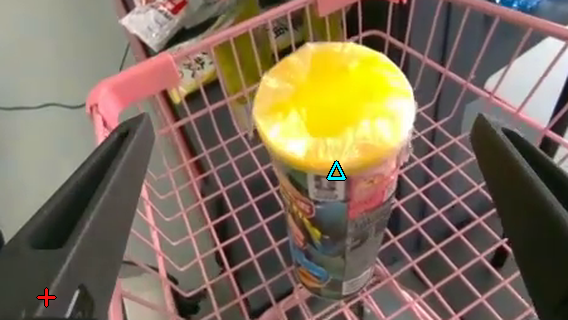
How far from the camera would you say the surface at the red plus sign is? 6.6cm
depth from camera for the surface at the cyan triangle 16.9cm
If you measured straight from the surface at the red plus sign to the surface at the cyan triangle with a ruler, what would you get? 12.0cm
